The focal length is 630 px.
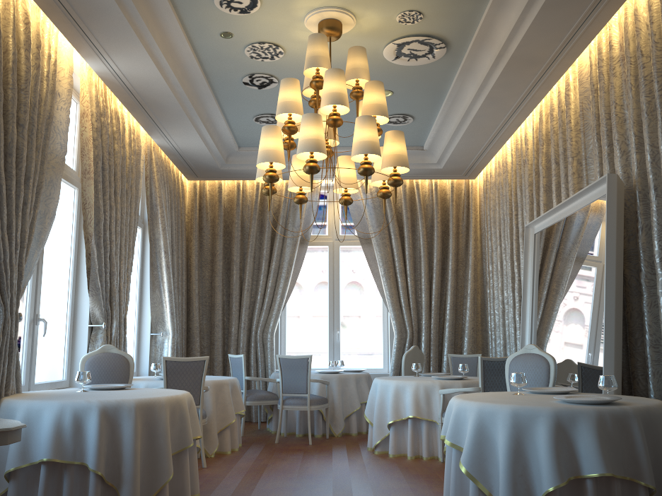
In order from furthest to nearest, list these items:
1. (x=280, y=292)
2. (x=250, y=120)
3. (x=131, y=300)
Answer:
1. (x=280, y=292)
2. (x=131, y=300)
3. (x=250, y=120)

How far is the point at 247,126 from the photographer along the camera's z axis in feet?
29.4

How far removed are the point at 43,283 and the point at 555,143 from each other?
19.7 feet

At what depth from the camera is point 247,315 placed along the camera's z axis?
34.0ft

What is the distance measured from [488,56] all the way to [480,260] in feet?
15.8

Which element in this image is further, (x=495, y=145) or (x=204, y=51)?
(x=495, y=145)

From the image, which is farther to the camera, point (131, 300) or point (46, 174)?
point (131, 300)

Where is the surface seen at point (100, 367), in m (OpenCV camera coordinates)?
(-2.24, 1.15, 6.04)

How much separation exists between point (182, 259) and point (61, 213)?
10.9 ft

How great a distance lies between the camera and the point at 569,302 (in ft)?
19.8

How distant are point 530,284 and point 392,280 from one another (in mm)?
3408

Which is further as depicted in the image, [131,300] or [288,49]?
[131,300]

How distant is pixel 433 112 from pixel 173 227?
427 centimetres

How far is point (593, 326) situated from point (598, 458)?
1.92m

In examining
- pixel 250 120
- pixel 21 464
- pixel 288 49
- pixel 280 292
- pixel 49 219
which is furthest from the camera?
pixel 280 292

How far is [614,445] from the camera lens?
150 inches

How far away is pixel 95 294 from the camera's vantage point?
6793 mm

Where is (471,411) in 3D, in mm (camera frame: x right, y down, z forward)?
(952, 1111, 4268)

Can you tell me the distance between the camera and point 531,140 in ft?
27.1

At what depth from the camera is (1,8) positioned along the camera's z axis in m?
5.06

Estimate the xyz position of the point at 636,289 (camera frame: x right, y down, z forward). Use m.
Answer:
(2.60, 0.35, 5.36)

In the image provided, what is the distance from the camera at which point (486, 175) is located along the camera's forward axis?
33.8ft

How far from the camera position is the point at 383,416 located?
7.20m
